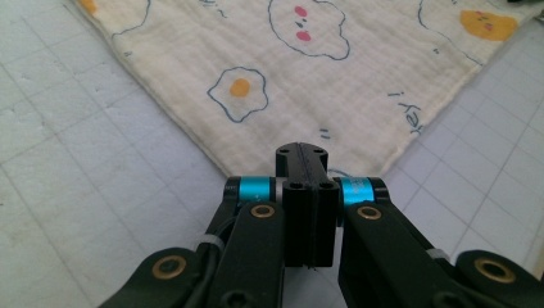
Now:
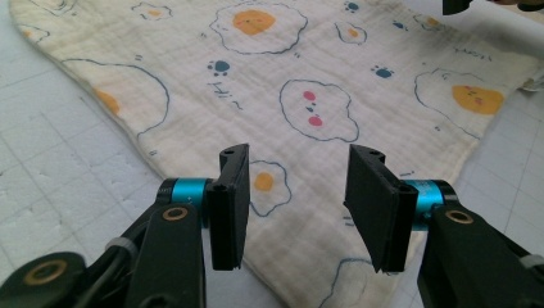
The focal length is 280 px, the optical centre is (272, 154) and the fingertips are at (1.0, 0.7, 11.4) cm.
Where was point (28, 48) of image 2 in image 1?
out of view
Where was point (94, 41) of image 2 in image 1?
out of view
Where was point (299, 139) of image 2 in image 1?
[284, 49]
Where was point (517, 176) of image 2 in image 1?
[528, 111]
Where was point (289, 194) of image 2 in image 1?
[266, 101]
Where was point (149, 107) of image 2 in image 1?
[128, 10]
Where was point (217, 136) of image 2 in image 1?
[197, 44]
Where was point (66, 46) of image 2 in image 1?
out of view
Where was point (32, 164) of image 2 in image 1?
[14, 67]
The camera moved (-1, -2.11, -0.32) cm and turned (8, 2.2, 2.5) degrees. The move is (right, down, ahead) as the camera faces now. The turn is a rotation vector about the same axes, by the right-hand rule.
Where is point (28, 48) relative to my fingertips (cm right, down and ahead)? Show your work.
Match in image 1: out of view, so can't triangulate
Depth ≈ 17.3 cm
Right of the camera = (x - centre x) × depth / focal length = (28 - 272) × 17.3 / 280 = -15.1 cm
Down from the camera = (y - centre y) × depth / focal length = (48 - 154) × 17.3 / 280 = -6.5 cm
From the fingertips = (right, down, depth) - fingertips = (-15.1, -6.5, 17.3) - (1.0, 0.7, 11.4) = (-16.1, -7.2, 5.9) cm
Would closing now pinch that exact spot? no
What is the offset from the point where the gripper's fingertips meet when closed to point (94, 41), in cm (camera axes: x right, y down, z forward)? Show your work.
Match in image 1: out of view, so can't triangulate
Depth ≈ 18.6 cm
Right of the camera ≈ -12.0 cm
Down from the camera ≈ -7.6 cm
From the fingertips = (right, down, depth) - fingertips = (-12.0, -7.6, 18.6) - (1.0, 0.7, 11.4) = (-13.0, -8.3, 7.2) cm
Would closing now pinch that exact spot? no
